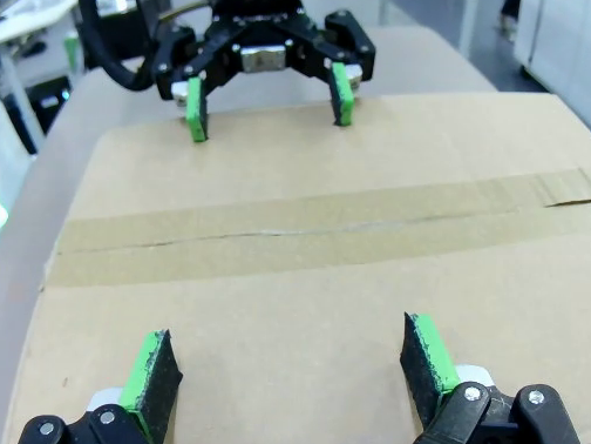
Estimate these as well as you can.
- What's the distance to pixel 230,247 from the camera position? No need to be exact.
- about 19 centimetres
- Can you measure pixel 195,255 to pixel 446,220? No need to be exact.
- about 12 centimetres
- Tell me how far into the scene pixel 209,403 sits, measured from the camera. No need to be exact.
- about 14 centimetres
